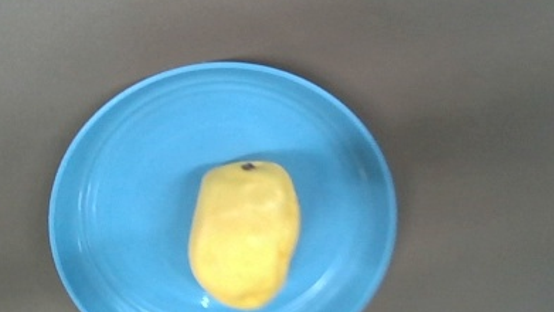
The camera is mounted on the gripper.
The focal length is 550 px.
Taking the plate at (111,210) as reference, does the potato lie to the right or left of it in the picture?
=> right
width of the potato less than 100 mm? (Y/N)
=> Y
